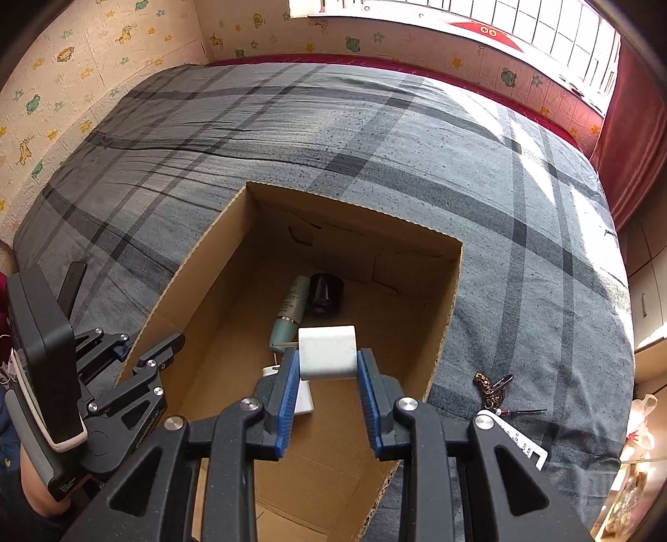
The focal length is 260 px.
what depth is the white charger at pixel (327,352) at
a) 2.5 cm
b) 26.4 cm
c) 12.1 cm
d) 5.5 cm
c
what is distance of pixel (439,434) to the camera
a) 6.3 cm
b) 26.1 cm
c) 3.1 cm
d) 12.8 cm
a
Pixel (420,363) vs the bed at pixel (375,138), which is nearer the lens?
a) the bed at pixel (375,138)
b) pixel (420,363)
b
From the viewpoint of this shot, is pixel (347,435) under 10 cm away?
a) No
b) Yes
a
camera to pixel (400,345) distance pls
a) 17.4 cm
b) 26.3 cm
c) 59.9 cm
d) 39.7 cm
b
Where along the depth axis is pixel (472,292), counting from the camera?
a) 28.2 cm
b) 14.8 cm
a
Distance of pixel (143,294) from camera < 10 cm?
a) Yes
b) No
b
